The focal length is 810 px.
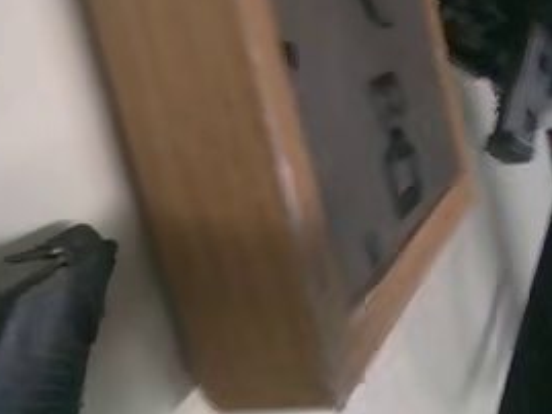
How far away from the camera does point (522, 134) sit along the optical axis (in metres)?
0.237

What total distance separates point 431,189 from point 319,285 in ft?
0.226

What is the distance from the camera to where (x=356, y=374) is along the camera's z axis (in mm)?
113

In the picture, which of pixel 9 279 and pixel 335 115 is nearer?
pixel 9 279

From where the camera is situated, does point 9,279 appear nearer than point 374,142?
Yes

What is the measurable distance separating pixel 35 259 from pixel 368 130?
0.206 ft

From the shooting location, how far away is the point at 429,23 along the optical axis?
0.583 feet

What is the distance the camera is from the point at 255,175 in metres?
0.100

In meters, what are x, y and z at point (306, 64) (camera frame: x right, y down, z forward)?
(0.004, -0.019, 0.106)

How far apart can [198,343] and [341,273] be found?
2.2cm

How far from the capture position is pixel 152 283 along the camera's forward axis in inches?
4.34

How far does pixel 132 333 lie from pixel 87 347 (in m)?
0.018

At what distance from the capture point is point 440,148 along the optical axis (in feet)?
0.573

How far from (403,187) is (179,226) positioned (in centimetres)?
5.8

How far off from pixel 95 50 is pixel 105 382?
0.041 m

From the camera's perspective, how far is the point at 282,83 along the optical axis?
9.9cm

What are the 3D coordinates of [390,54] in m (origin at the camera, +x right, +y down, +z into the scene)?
(0.021, -0.028, 0.149)

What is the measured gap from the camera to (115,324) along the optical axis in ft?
0.337

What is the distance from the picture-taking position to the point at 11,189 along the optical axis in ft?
0.296

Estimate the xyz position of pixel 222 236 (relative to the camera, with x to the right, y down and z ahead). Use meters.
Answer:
(-0.007, 0.004, 0.102)
